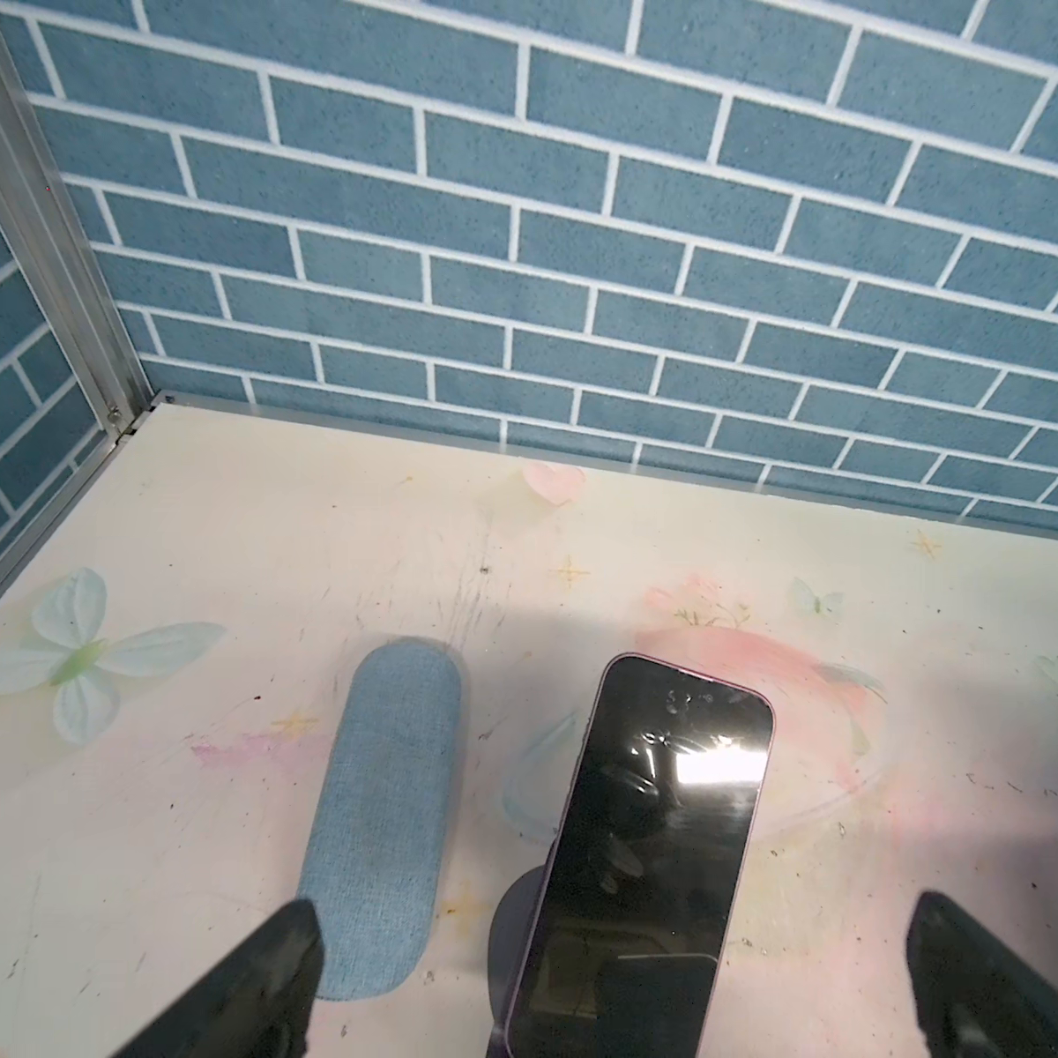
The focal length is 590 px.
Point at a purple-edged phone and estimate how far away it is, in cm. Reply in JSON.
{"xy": [655, 823], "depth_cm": 22.6}
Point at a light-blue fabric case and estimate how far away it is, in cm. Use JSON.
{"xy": [380, 815], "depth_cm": 27.9}
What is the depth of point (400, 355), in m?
0.484
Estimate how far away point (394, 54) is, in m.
0.346
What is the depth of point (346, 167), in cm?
38.8
